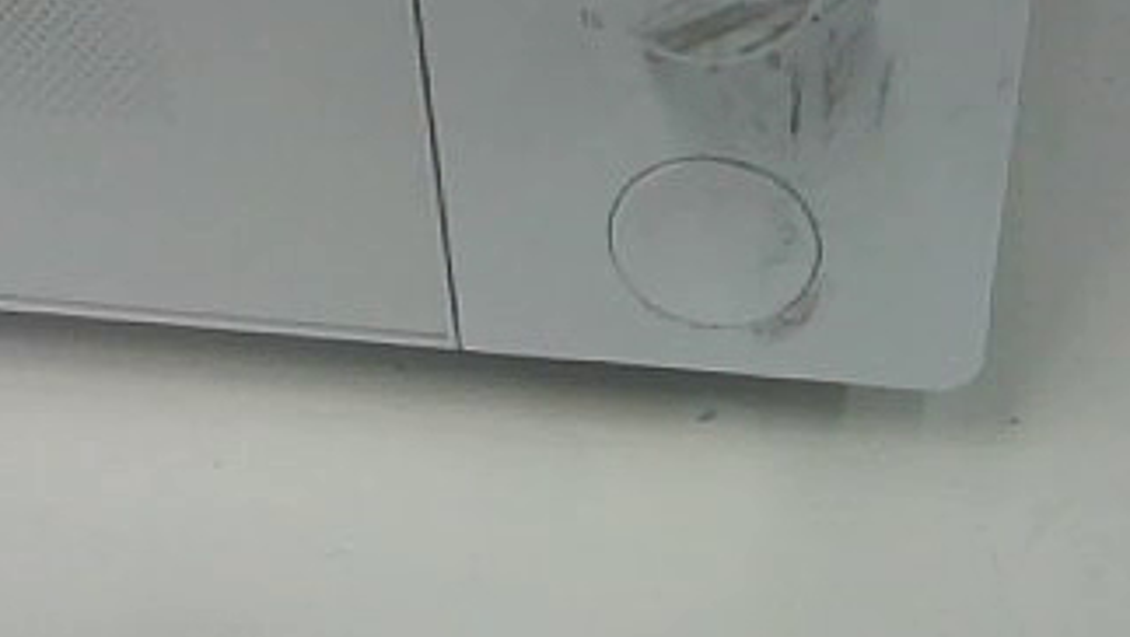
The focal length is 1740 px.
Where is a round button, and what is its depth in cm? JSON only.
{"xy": [715, 243], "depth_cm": 29.1}
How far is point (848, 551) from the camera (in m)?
0.301
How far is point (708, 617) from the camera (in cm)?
28.8
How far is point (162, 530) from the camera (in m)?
0.301
